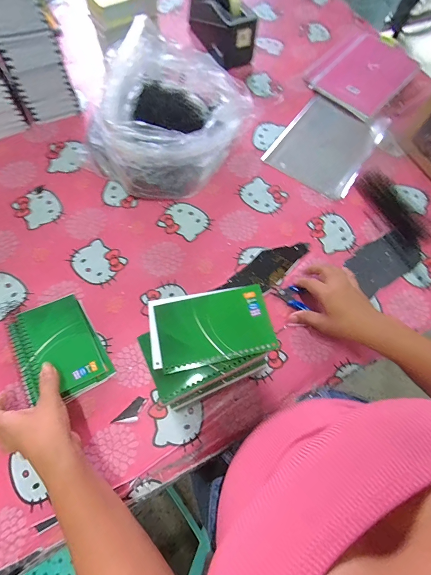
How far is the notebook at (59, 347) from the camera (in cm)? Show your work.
Edge pixels: (42, 305), (75, 397)
True span ≈ 13.8 cm
Apparent span = √((75 - 42)² + (397 - 305)²) = 98 px
Focal length ≈ 300 px
Distance = focal length × true span / apparent span = 300 × 13.8 / 98 = 42.2 cm
